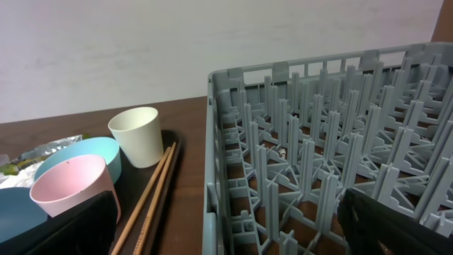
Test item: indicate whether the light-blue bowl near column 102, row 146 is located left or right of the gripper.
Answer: left
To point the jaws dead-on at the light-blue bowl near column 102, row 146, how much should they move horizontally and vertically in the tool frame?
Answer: left 20.7 centimetres; down 12.0 centimetres
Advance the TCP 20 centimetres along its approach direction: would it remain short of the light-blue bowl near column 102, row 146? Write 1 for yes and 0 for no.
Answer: 1
